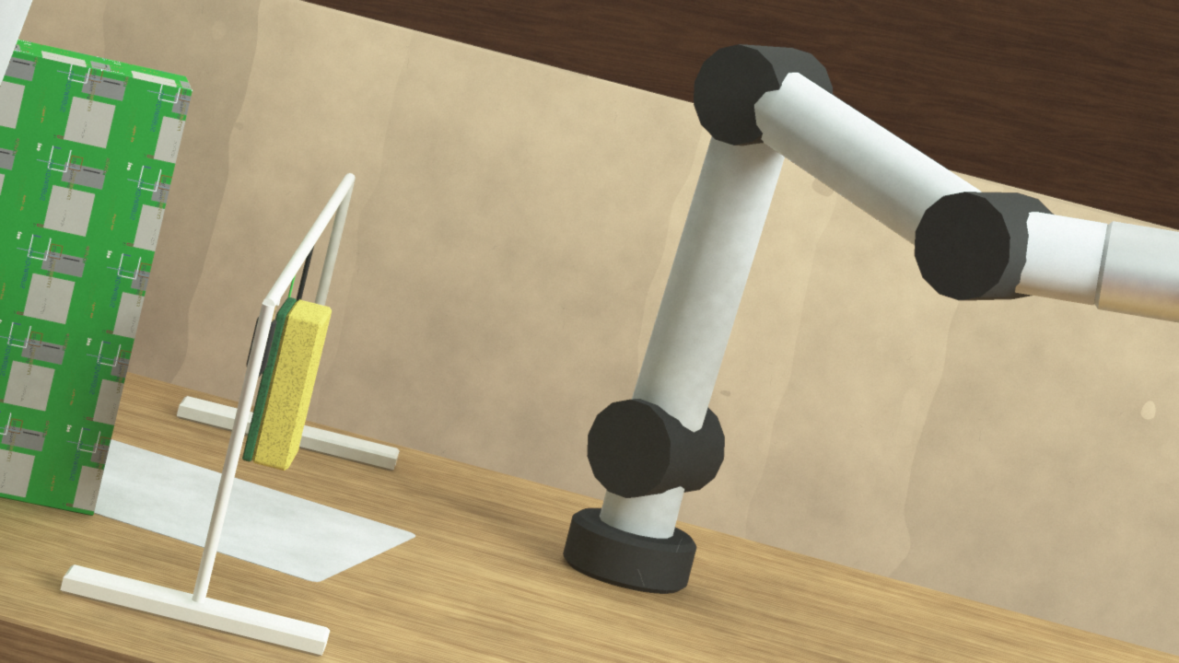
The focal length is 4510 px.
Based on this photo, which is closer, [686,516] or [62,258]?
[62,258]

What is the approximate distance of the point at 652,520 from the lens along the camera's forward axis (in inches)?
120.44

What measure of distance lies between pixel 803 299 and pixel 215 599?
2.995ft

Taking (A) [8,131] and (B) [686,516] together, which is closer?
(A) [8,131]

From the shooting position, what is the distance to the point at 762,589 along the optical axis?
3.15 meters

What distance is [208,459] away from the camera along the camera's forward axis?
312.2 centimetres

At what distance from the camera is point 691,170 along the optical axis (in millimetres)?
3503

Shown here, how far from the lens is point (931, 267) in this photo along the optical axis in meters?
2.78

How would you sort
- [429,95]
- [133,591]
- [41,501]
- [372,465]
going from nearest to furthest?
[133,591], [41,501], [372,465], [429,95]

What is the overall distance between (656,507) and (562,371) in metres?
0.49

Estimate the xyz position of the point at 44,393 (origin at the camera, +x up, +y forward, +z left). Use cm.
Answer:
(-3.9, 285.8, 34.5)

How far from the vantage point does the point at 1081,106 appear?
7.06m

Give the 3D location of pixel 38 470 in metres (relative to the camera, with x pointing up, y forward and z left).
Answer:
(-0.088, 2.868, 0.351)

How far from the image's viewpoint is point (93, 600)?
2.68 m

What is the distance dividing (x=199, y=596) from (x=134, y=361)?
915 mm

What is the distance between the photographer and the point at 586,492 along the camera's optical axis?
355.0cm

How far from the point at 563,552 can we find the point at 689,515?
46.5 centimetres
